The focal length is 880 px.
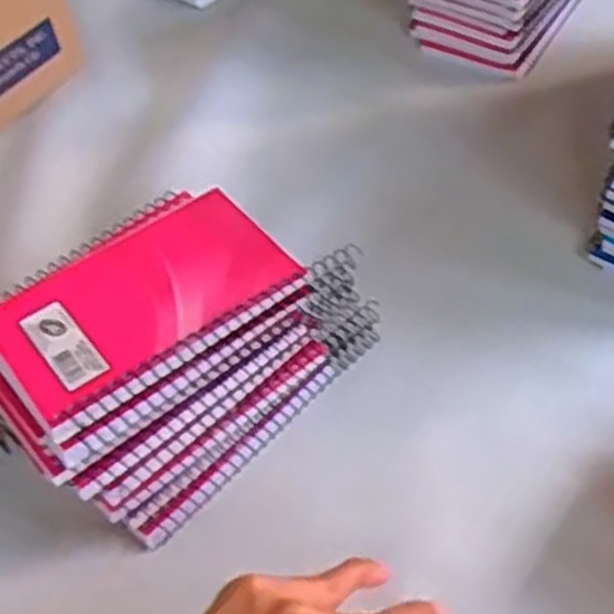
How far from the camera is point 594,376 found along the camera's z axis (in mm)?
462

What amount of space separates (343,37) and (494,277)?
262mm

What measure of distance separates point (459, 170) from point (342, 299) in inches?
6.46

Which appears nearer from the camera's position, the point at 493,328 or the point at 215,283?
the point at 215,283

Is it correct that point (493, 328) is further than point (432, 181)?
No

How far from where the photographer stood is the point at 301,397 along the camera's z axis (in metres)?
0.468

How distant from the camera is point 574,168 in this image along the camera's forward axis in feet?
1.859

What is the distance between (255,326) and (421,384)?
107 mm

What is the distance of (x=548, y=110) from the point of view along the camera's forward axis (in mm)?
604

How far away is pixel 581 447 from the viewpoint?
1.421ft

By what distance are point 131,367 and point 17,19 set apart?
1.085 feet

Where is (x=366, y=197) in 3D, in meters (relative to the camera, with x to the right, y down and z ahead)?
(0.038, -0.070, 0.557)

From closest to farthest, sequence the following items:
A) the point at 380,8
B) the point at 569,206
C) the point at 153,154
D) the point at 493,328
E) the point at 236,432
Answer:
1. the point at 236,432
2. the point at 493,328
3. the point at 569,206
4. the point at 153,154
5. the point at 380,8

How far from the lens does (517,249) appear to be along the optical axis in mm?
525

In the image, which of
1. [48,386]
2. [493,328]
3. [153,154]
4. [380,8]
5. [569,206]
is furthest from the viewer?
[380,8]

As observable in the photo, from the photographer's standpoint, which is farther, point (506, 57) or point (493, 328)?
point (506, 57)

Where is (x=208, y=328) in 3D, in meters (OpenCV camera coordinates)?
(-0.043, 0.009, 0.394)

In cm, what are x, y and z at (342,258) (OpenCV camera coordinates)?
(1.8, -2.3, 42.8)

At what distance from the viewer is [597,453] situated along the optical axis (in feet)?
1.415

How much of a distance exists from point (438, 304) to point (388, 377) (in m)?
0.059

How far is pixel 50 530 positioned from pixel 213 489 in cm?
7.8

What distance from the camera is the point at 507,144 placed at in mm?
584

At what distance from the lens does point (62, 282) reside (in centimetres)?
42.6
